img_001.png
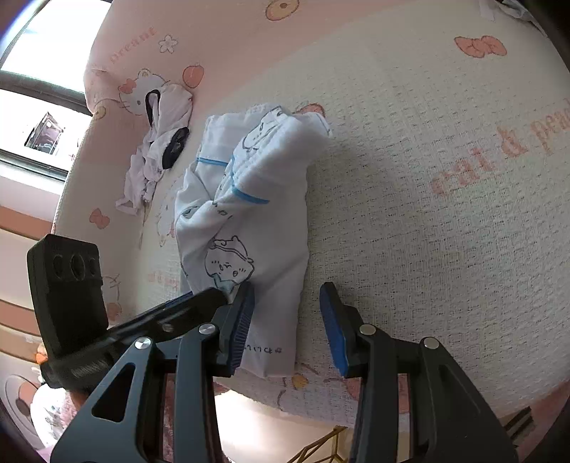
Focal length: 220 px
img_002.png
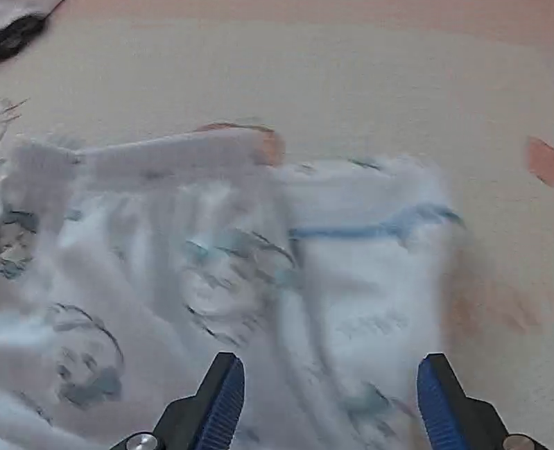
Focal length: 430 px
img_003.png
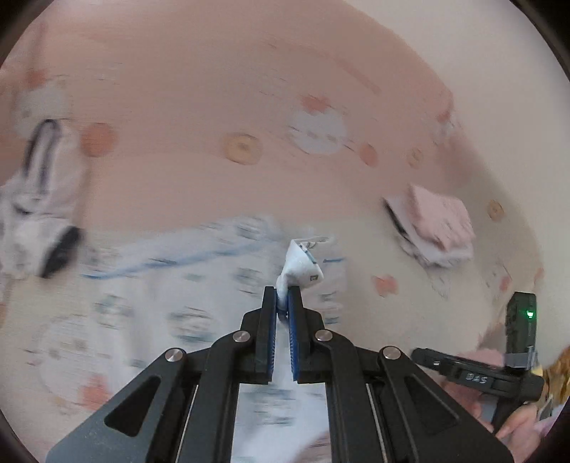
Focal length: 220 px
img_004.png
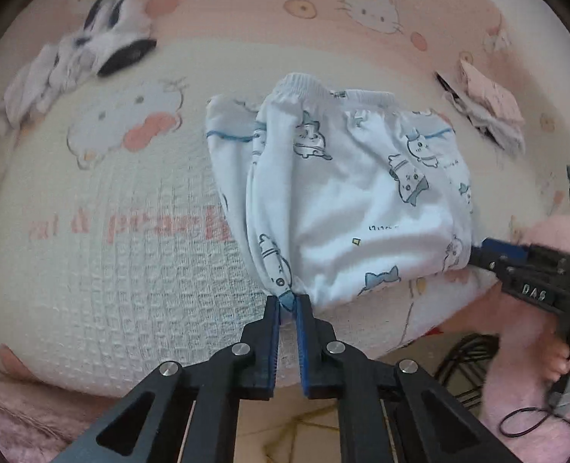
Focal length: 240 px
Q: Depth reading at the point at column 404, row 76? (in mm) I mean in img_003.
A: Around 438 mm.
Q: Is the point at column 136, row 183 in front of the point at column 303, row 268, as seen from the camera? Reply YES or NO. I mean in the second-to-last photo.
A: NO
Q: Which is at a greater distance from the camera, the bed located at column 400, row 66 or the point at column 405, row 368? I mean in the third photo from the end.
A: That would be the bed located at column 400, row 66.
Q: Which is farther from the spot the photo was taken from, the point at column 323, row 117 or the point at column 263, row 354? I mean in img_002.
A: Farther: the point at column 323, row 117
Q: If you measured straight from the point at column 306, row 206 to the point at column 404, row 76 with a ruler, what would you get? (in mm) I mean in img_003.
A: It comes to 530 mm.
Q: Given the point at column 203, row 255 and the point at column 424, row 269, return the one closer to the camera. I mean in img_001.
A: Should be the point at column 424, row 269.
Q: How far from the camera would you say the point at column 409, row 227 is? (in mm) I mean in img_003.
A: That's 406 mm.
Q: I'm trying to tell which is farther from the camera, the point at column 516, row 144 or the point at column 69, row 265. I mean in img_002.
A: The more distant is the point at column 516, row 144.
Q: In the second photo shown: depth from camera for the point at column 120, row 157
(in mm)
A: Around 170 mm.
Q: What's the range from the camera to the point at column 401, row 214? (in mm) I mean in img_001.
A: Depth: 103 mm.
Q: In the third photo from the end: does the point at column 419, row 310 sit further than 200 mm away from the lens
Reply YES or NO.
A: NO
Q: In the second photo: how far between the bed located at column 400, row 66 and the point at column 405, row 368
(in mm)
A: roughly 217 mm
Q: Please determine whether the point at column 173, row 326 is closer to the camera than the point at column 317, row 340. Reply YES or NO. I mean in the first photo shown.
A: YES
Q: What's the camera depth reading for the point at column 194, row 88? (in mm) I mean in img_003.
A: It's roughly 308 mm from the lens.
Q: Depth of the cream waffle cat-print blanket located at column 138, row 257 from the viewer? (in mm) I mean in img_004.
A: Close to 124 mm.
